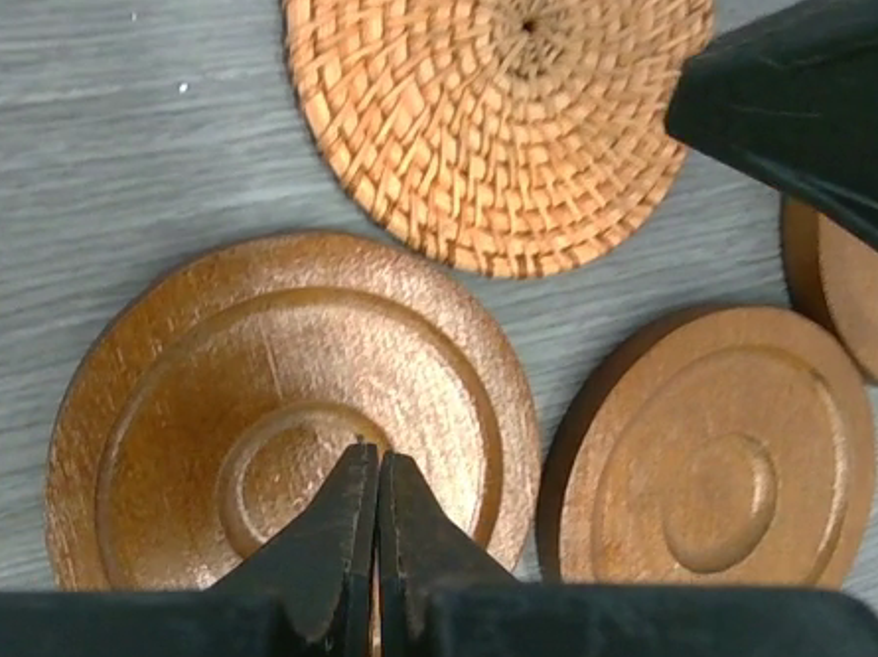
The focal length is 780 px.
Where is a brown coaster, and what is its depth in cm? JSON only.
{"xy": [287, 350], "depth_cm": 16.1}
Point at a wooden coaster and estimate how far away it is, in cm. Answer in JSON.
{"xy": [711, 460], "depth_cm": 20.9}
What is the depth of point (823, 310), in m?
0.209
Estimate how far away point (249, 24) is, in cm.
15.5
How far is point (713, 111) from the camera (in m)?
0.120
